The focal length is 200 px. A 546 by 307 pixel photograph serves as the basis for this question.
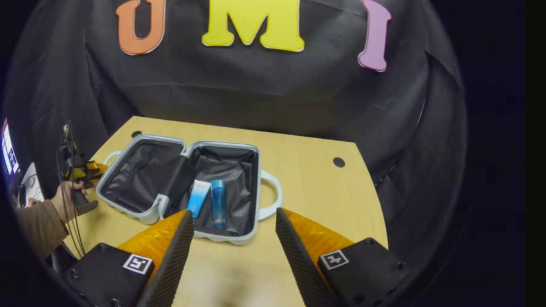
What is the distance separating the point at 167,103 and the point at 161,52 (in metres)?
0.261

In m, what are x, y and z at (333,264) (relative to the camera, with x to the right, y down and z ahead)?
(0.032, 0.058, 0.078)

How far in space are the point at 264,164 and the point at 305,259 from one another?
599 millimetres

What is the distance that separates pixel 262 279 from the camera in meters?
0.382

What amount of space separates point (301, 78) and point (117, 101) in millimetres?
896

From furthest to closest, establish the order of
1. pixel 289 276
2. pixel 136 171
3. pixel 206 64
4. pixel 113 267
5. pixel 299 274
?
pixel 206 64 → pixel 136 171 → pixel 289 276 → pixel 299 274 → pixel 113 267

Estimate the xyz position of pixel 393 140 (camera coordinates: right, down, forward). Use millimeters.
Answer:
(623, -64, 894)

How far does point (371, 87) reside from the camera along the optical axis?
706mm

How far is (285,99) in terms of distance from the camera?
75.7 cm

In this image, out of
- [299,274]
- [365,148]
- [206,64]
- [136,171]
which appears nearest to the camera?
[299,274]

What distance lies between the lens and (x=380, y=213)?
58.7 centimetres

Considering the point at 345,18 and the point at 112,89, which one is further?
the point at 112,89

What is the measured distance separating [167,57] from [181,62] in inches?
2.60

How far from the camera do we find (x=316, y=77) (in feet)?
2.251

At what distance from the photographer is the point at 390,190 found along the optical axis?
3.631 ft

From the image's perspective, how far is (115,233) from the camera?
1.201 feet

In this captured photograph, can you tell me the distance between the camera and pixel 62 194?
0.779 ft

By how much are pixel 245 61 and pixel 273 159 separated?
0.416 meters

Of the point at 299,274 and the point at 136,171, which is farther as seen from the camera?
the point at 136,171

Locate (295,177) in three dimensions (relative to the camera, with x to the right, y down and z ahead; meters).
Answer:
(0.077, 0.087, 0.664)

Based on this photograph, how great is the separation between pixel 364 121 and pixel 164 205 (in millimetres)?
829

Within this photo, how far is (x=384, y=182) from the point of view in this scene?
1.143 m

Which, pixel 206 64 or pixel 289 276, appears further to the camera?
pixel 206 64
